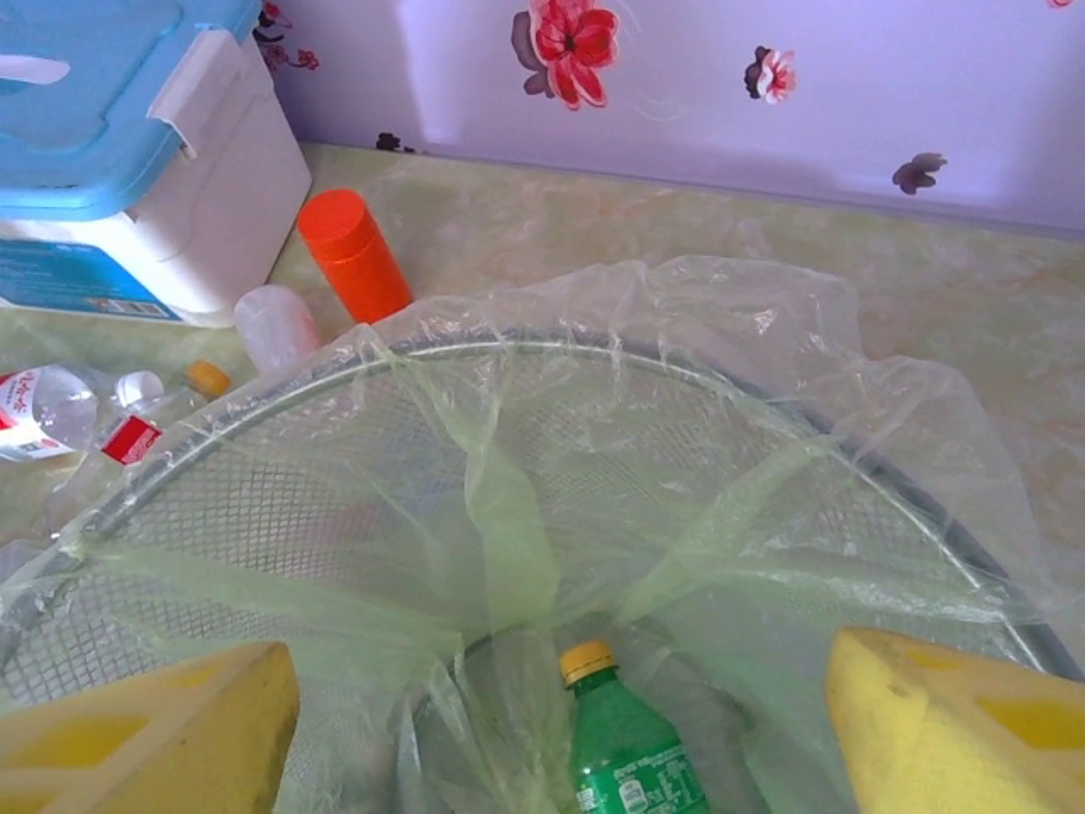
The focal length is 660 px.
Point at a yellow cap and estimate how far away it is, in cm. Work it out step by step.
Pixel: (589, 657)
Edges: (561, 670), (609, 649)
Size in the image = √((609 − 561)² + (670 − 649)²) = 52 px
Actual size ≈ 3.0 cm
Distance from the camera = focal length × actual size ÷ size in the image = 660 × 3.0 ÷ 52 = 38.1 cm
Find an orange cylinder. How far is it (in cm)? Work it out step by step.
Pixel: (336, 224)
Edges: (323, 270), (383, 239)
Size in the image = √((383 − 323)² + (270 − 239)²) = 68 px
Actual size ≈ 4.9 cm
Distance from the camera = focal length × actual size ÷ size in the image = 660 × 4.9 ÷ 68 = 47.6 cm
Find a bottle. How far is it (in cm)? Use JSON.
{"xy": [631, 767], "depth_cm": 32.5}
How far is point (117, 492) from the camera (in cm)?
17.3
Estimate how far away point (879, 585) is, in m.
0.160
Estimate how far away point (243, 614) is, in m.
0.221
